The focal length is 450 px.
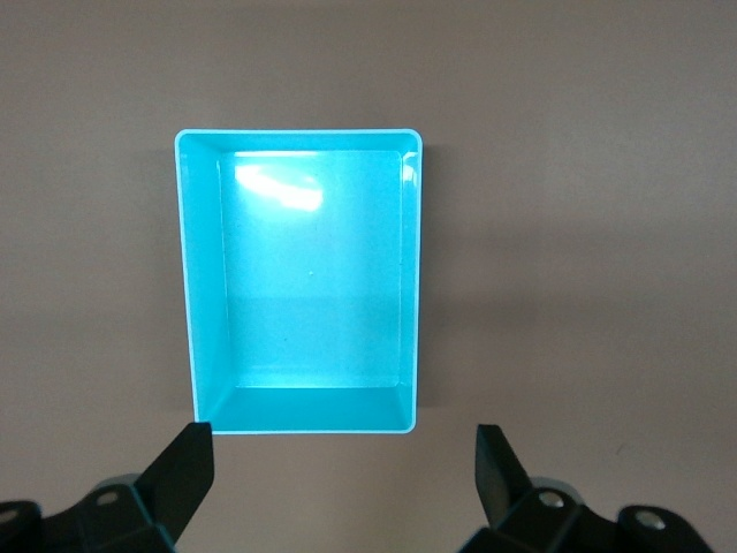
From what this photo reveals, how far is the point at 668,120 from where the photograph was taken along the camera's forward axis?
0.533m

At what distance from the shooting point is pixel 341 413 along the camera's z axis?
0.527m

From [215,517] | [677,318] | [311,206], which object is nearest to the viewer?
[311,206]

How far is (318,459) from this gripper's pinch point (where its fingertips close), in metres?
0.483

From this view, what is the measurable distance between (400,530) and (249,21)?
2.255 ft

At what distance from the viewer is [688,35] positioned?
516 millimetres

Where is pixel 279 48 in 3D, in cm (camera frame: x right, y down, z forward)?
(-10.7, -26.8, 51.2)

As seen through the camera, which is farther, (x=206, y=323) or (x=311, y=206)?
(x=311, y=206)

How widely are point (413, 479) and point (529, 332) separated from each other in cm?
25.7

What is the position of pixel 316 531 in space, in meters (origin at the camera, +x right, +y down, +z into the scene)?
(-0.079, 0.355, 0.628)

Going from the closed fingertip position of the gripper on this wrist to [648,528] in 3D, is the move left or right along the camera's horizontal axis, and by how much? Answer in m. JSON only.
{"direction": "right", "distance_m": 0.069}

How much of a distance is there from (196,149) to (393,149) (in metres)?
0.218

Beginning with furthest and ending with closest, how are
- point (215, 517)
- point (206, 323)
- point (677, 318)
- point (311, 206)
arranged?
point (215, 517) → point (677, 318) → point (311, 206) → point (206, 323)

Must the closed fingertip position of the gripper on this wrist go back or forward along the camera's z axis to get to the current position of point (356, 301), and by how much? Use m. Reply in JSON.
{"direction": "forward", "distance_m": 0.403}

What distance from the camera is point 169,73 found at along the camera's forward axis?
514 millimetres

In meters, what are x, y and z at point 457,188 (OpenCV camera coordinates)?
(0.104, -0.113, 0.544)

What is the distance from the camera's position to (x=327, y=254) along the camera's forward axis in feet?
1.822

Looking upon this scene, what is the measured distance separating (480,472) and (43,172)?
610 millimetres

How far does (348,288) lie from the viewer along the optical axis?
56.4 cm

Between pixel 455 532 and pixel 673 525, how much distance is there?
62.3 centimetres

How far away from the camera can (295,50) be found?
1.681 feet

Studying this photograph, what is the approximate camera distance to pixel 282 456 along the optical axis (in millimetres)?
606

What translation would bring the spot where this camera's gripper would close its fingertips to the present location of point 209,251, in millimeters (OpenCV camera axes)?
(-176, -96, 345)

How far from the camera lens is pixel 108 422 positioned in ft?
1.942

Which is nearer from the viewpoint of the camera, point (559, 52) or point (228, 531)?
point (559, 52)

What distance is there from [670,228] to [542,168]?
0.183 metres

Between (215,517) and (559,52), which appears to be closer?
(559,52)
